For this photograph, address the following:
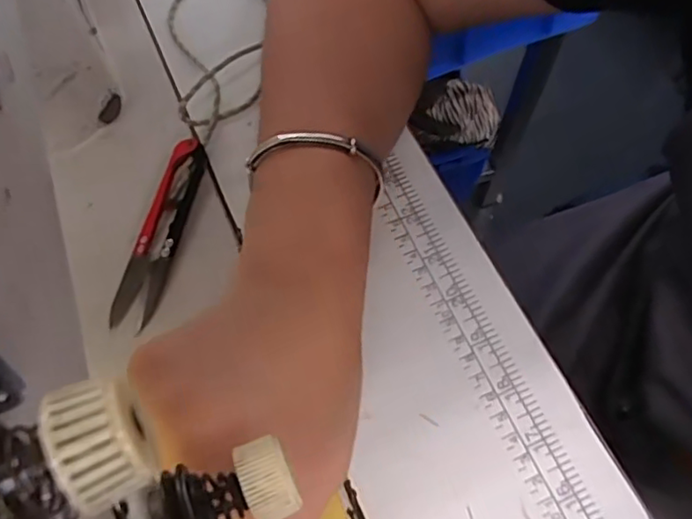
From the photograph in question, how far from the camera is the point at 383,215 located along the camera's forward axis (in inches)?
12.78

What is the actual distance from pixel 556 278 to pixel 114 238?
30.7 centimetres

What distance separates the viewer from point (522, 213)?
115.6 cm

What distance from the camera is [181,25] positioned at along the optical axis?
38.0 centimetres

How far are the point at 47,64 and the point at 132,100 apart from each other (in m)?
0.066

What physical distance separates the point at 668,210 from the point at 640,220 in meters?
0.022

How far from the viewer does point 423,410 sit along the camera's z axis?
28.3cm

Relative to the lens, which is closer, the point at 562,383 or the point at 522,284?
the point at 562,383

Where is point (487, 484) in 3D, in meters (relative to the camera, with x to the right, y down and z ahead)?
(0.062, 0.098, 0.268)

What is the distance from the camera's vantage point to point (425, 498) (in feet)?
0.873

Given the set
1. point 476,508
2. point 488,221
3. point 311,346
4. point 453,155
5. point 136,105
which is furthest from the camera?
point 488,221

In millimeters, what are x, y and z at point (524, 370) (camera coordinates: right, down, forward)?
(84, 53, 290)

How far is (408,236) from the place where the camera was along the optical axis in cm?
32.0

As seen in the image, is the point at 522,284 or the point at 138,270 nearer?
the point at 138,270

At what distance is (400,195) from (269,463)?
20.5 centimetres

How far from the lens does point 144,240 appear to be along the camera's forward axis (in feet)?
1.036

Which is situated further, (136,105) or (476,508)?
(136,105)

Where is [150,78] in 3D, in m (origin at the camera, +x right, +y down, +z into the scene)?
(-0.118, -0.110, 0.371)

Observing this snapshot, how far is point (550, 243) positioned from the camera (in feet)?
1.607

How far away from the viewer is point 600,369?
44.9 cm

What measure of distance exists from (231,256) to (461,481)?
0.156m

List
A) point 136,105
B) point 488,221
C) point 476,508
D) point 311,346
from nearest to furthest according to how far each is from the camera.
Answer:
point 311,346, point 476,508, point 136,105, point 488,221

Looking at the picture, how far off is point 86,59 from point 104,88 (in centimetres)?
2.5
